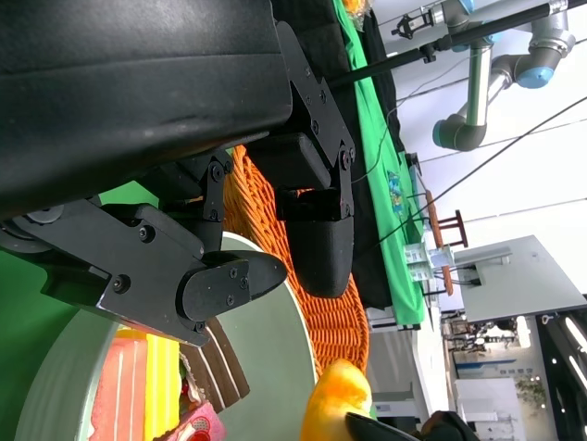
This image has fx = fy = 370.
The 3D distance between the spot at pixel (239, 103) and the spot at pixel (334, 308) comes to 41.7 cm.
The 3D distance between the spot at pixel (68, 356) and the spot at pixel (102, 220) comes to 10.3 cm.
The 3D distance between the spot at pixel (472, 311) and the spot at pixel (528, 106) comes to 101.3 cm.
The spot at pixel (68, 356) lies at roughly 14.8 cm from the camera.
Seen from the camera, the spot at pixel (334, 308) lies further off than the spot at pixel (102, 220) by about 39.0 cm.
